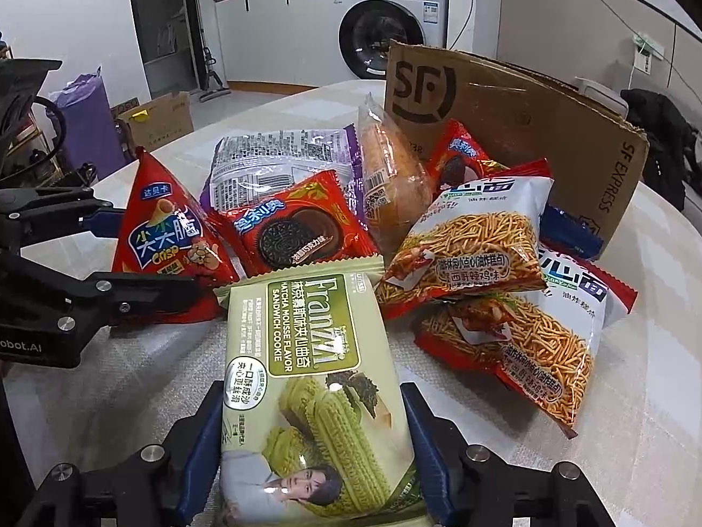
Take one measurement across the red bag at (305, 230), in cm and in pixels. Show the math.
True span ≈ 7.0 cm
Edge pixels: (239, 259), (351, 211)
Span in pixels = √((351 − 239)² + (259 − 211)²) = 122 px
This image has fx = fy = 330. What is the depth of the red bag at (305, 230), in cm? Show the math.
Depth = focal length × true span ÷ span in pixels = 330 × 7.0 ÷ 122 = 18.9 cm
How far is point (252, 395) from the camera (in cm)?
10.2
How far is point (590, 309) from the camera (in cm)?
12.0
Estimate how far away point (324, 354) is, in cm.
11.0
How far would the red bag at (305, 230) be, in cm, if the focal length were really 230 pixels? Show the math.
Depth = focal length × true span ÷ span in pixels = 230 × 7.0 ÷ 122 = 13.2 cm
